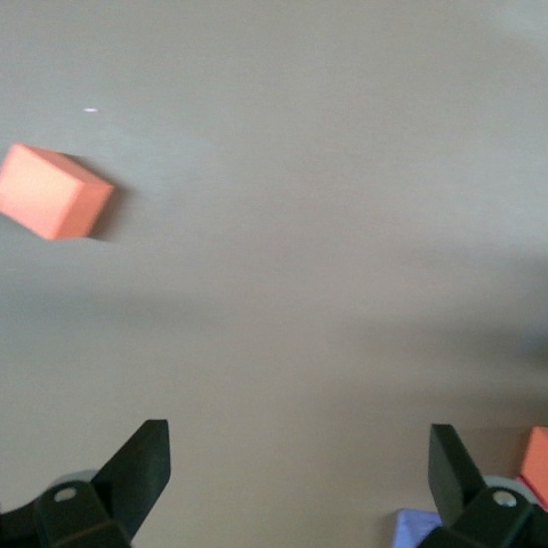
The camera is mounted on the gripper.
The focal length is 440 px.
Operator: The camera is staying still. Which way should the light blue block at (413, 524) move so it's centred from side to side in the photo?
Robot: Left.
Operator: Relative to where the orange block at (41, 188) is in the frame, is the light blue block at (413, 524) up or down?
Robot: Down.
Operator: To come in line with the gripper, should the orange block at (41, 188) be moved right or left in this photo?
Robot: Right.
